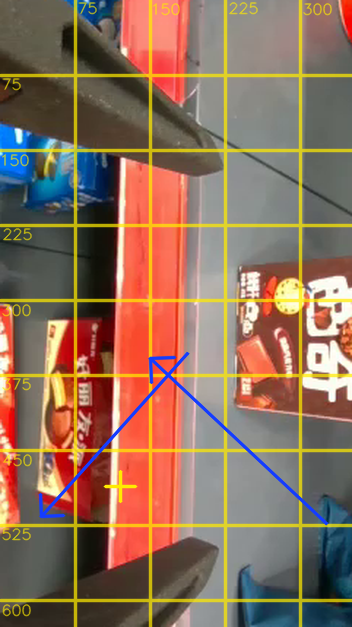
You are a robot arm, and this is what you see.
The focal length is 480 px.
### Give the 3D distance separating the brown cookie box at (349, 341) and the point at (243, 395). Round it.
~8 cm

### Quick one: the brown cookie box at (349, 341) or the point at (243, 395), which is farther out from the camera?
The point at (243, 395) is the more distant one.

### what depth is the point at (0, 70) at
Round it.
It's roughly 7 cm from the lens.

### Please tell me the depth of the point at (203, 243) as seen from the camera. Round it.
I'd say 28 cm.

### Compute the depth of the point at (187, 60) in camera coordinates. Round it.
Estimated at 29 cm.

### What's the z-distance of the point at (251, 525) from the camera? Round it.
Its depth is about 32 cm.

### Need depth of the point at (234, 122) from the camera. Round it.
It's about 31 cm away.

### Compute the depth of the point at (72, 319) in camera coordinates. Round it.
Maybe 64 cm.

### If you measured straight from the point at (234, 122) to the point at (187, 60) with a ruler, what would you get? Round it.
Looks like 5 cm.

